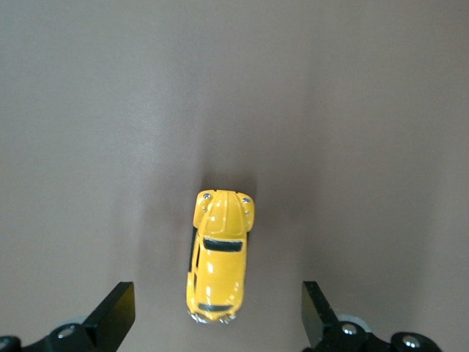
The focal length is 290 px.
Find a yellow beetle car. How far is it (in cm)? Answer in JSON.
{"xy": [223, 214], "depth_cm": 21.8}
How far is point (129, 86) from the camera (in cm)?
22.1
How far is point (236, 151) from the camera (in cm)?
23.6
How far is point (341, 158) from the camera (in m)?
0.247
